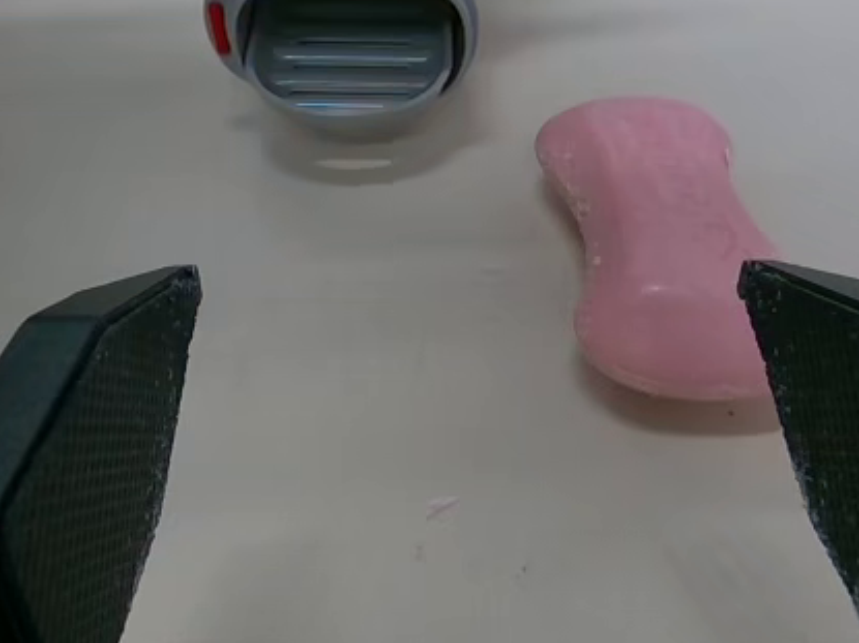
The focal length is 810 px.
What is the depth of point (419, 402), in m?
0.155
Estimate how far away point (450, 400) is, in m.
0.156
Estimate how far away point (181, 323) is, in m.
0.096
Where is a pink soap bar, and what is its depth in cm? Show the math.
Pixel: (634, 164)
Edge pixels: (586, 269), (759, 231)
Size in the image = sqrt((759 - 586)^2 + (269 - 231)^2) = 177 px
True size ≈ 3.6 cm
Depth = focal length * true size / size in the image = 810 * 3.6 / 177 = 16.5 cm
